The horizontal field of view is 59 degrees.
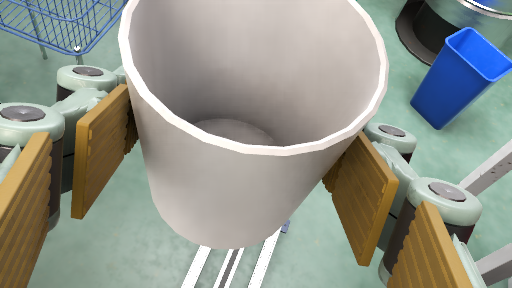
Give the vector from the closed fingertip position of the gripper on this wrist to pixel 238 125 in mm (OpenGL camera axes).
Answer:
(-1, 1, -48)

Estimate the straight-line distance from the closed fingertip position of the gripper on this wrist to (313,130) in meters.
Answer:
0.037

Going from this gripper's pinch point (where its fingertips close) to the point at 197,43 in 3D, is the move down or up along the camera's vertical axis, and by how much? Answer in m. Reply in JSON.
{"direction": "up", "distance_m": 0.035}

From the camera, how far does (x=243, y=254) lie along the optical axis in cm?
177.6

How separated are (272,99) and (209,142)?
10.8 centimetres

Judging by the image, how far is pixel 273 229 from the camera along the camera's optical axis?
0.206 m

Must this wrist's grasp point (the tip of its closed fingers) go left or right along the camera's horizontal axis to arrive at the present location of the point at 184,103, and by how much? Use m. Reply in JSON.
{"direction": "left", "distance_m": 0.027}

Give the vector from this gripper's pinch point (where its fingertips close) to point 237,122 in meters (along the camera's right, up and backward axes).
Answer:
(-0.002, 0.003, -0.049)

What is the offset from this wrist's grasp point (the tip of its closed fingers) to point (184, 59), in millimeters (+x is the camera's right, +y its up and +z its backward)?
(-23, 28, 0)

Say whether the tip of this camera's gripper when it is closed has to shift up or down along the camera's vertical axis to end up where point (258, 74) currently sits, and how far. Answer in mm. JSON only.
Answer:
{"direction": "up", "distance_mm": 25}

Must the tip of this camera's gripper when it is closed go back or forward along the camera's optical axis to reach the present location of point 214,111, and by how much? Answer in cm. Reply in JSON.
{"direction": "forward", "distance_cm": 4.2}

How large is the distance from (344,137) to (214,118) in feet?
0.408

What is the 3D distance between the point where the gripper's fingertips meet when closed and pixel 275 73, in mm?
34

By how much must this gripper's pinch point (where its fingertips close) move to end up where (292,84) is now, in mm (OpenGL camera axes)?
(26, 19, -13)

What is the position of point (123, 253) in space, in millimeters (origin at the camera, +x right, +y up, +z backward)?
(-498, -411, -1694)

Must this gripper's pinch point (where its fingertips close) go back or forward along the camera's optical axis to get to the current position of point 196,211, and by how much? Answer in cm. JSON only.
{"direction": "back", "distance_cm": 2.6}

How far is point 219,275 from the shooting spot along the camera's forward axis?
5.541ft

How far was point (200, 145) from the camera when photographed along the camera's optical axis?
0.418 feet

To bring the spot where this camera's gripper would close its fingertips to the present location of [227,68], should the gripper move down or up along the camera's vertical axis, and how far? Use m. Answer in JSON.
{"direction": "up", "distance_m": 0.027}

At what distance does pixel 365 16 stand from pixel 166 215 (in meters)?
0.120
